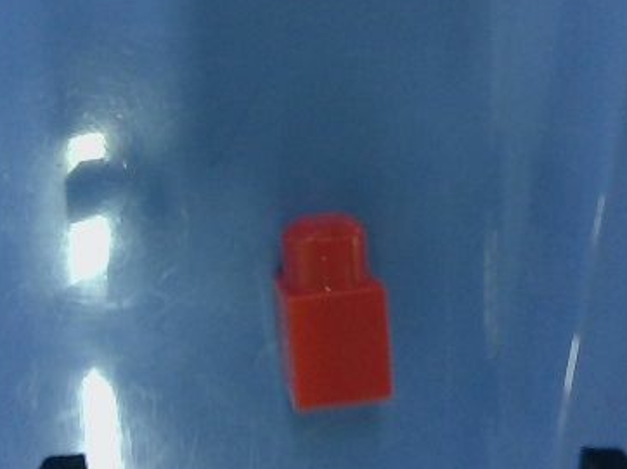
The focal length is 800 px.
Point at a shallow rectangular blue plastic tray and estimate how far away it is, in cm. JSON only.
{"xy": [141, 21], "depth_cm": 26.9}
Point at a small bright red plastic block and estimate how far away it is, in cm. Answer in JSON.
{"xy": [335, 336], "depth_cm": 25.6}
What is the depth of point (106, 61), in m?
0.271
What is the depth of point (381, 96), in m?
0.283
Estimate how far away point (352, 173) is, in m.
0.286
